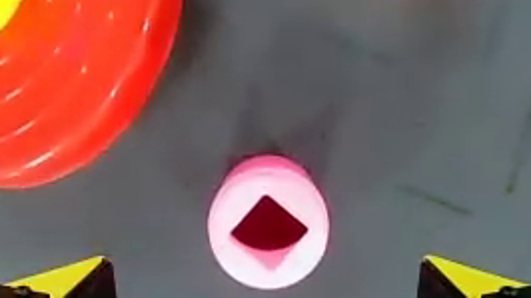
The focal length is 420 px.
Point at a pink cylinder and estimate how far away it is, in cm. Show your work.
Pixel: (268, 219)
Edges: (208, 223), (328, 223)
Span in the image = 328 - 208 = 120 px
Physical span ~ 3.3 cm
Depth = focal length * physical span / span in the image = 420 * 3.3 / 120 = 11.6 cm
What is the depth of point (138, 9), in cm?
15.0
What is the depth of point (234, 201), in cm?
11.3
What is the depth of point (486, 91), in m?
0.17
